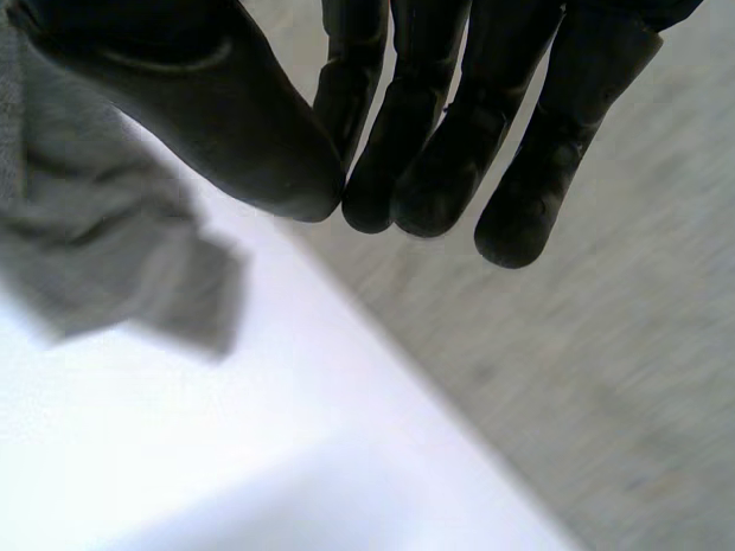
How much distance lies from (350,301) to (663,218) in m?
0.416

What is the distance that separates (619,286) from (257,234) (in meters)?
0.495

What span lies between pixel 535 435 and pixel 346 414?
0.810ft

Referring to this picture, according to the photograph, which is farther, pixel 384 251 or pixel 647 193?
pixel 384 251

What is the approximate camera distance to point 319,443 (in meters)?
0.456

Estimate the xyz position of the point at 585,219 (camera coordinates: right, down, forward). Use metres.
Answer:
(0.259, -0.067, 0.556)

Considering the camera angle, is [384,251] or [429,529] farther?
[384,251]

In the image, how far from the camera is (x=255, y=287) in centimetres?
59.8

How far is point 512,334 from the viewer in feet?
1.965

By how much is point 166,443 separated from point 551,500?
456mm

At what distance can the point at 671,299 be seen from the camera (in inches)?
20.06

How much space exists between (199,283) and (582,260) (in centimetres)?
45.0

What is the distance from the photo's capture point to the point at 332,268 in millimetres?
748

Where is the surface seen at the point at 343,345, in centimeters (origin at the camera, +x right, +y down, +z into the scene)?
(-3.2, 9.0, 60.6)

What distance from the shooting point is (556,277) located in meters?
0.572

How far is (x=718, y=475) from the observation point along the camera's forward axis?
1.593 ft

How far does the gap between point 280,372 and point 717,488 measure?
18.59 inches

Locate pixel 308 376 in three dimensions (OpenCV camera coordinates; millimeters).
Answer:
(-65, 112, 521)

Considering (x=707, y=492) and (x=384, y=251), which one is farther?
(x=384, y=251)

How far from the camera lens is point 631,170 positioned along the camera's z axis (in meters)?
0.532

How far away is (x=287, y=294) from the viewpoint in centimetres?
62.8
